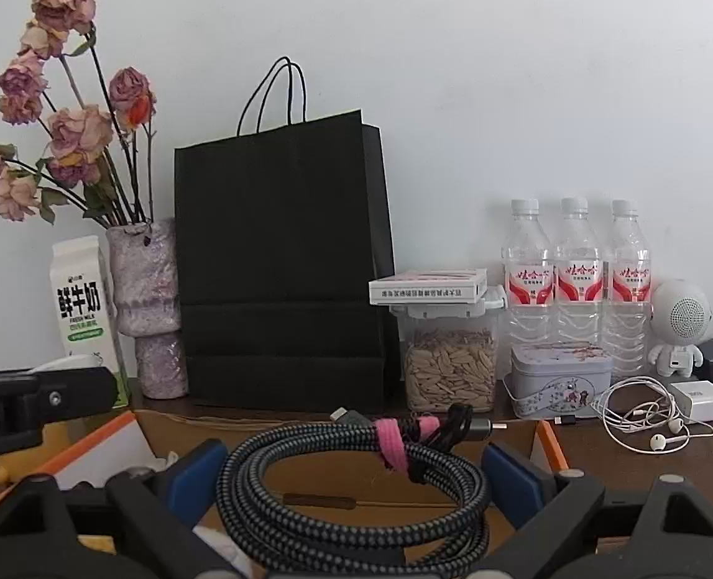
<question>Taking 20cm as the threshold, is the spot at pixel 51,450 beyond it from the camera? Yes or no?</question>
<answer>Yes</answer>
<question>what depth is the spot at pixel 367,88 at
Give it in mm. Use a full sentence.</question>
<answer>The z-distance from the camera to the spot at pixel 367,88 is 566mm.</answer>
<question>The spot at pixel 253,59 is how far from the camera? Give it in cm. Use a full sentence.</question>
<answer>Measured from the camera, the spot at pixel 253,59 is 59.6cm away.</answer>
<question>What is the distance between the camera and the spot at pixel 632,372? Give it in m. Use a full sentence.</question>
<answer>In this image, the depth of the spot at pixel 632,372 is roughly 0.484m.</answer>
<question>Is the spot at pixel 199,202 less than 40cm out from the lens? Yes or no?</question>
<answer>No</answer>
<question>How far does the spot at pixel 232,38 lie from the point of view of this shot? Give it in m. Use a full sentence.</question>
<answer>From where the picture was taken, the spot at pixel 232,38 is about 0.597m away.</answer>
